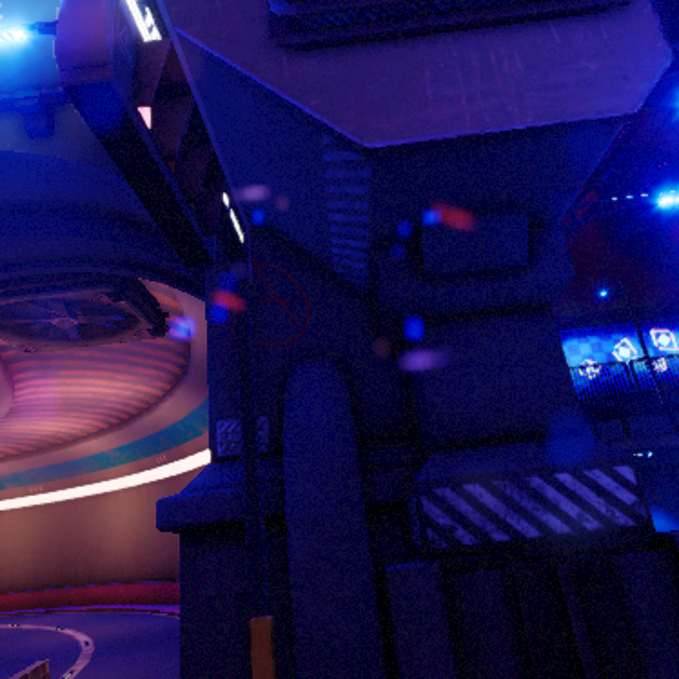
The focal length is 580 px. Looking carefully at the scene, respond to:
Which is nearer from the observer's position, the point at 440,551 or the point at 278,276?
the point at 440,551

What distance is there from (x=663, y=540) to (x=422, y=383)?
3.48 meters

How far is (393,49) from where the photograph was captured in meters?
6.89

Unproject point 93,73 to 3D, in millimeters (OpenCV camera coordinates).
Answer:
(-1357, -1470, 3000)

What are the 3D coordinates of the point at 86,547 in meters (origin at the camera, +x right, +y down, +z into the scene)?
(-19.54, 15.61, 46.65)

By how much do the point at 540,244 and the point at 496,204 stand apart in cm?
119

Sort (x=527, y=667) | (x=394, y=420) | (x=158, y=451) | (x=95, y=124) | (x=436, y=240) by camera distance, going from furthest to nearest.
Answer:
(x=158, y=451) → (x=394, y=420) → (x=436, y=240) → (x=527, y=667) → (x=95, y=124)

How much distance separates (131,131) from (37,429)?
4480 cm

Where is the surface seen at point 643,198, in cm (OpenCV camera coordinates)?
(622, -294, 1178)

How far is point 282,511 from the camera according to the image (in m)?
9.63

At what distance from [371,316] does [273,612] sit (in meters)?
5.18

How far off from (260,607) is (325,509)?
2.31 meters

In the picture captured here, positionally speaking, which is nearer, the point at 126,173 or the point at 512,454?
the point at 126,173

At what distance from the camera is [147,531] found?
4234 centimetres

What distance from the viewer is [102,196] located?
13853 mm

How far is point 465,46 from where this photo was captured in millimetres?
6862

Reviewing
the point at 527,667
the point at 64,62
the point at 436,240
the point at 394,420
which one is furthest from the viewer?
the point at 394,420

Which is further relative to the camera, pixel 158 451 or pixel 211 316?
pixel 158 451

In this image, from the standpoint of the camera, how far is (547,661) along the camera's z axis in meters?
6.99

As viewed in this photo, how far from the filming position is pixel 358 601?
8.30 metres

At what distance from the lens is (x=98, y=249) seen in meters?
16.2

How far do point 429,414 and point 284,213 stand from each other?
14.7 ft

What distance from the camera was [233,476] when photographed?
10.2 meters
